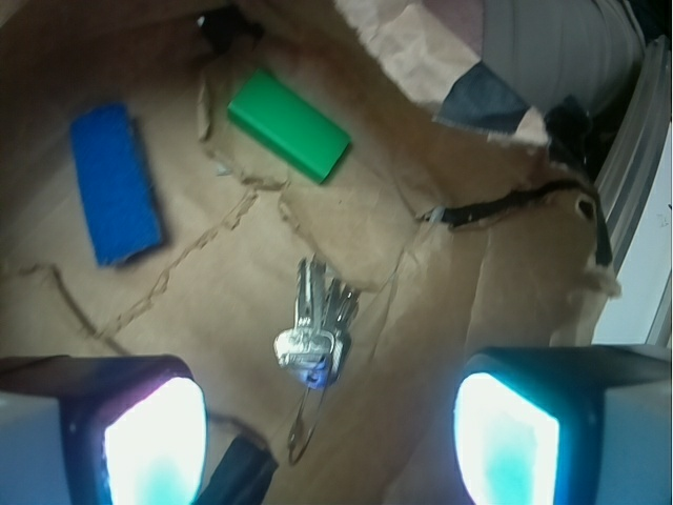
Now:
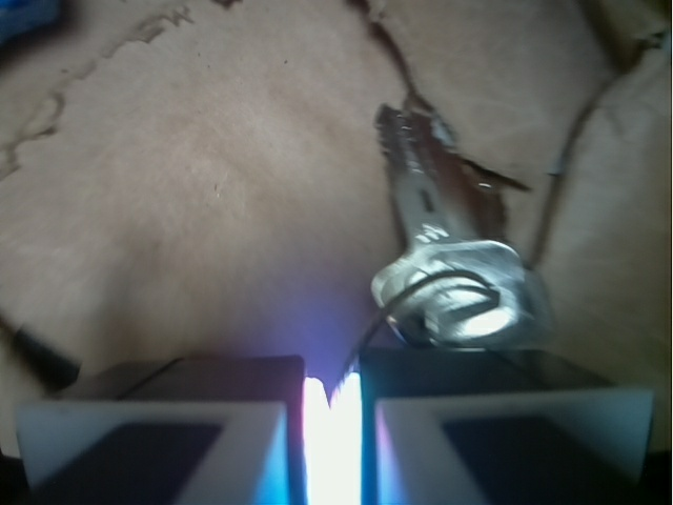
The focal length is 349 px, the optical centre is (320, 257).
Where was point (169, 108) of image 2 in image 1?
[212, 275]
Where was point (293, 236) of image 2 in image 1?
[267, 323]
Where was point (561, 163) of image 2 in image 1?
[393, 276]
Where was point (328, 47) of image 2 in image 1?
[277, 240]
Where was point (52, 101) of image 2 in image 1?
[164, 277]
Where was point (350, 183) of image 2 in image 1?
[290, 298]
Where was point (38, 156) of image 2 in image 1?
[159, 300]
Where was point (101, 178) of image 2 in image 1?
[185, 307]
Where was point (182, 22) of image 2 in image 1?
[214, 238]
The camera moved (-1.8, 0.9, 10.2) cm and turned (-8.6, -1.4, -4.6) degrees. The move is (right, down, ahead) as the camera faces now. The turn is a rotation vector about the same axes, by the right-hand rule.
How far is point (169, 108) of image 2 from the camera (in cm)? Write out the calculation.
Match in image 1: (212, 275)
Lens distortion: small
With the camera's turn undone = (212, 275) rotated by (8.6, 1.4, 4.6) degrees = (222, 214)
Disparity in y = 214 - 108 = 106 px
Pixels from centre = 214 - 257 = -43 px
Depth = (focal length * move down - pixels from centre * move ahead) / disparity = (349 * 0.9 - (-43) * 10.2) / 106 = (314.1 - (-438.6)) / 106 = 752.7 / 106 = 7.1 cm
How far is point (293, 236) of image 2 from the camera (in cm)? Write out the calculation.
Match in image 1: (267, 323)
Lens distortion: small
With the camera's turn undone = (267, 323) rotated by (8.6, 1.4, 4.6) degrees = (274, 266)
Disparity in y = 266 - 236 = 30 px
Pixels from centre = 266 - 257 = 9 px
Depth = (focal length * move down - pixels from centre * move ahead) / disparity = (349 * 0.9 - 9 * 10.2) / 30 = (314.1 - 91.8) / 30 = 222.3 / 30 = 7.4 cm
